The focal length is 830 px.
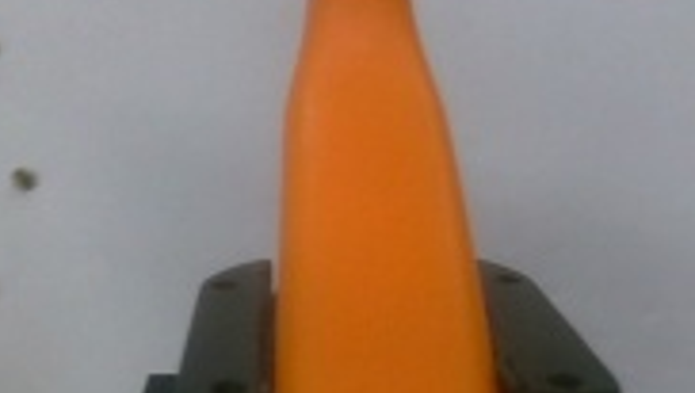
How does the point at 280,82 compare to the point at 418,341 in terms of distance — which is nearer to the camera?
the point at 418,341

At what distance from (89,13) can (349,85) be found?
170 millimetres

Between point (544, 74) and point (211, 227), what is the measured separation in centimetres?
9.8

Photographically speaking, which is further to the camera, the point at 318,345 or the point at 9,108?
the point at 9,108

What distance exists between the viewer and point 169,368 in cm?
16.0

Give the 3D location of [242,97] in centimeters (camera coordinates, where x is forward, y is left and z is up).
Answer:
(21.5, 2.7, 2.5)

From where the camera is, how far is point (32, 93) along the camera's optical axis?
0.213m

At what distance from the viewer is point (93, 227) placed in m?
0.184

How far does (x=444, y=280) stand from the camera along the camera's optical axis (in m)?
0.082

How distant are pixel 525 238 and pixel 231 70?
0.089 m

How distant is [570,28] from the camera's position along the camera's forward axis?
0.238m

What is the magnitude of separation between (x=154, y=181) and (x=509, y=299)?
118mm

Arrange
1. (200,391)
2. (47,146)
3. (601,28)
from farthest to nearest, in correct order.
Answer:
1. (601,28)
2. (47,146)
3. (200,391)

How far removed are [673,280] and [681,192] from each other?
2.7 centimetres

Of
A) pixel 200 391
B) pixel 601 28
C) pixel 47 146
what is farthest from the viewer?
pixel 601 28

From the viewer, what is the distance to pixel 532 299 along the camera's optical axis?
3.75 inches

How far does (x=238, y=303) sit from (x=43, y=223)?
106 millimetres

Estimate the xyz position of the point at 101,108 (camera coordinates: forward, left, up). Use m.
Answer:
(0.210, 0.063, 0.022)

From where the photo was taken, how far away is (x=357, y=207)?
8.3 cm

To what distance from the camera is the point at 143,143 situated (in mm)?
203

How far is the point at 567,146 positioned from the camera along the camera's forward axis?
207 mm

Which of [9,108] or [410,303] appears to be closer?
[410,303]

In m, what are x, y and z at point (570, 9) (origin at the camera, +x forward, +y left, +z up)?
(0.244, -0.062, 0.052)
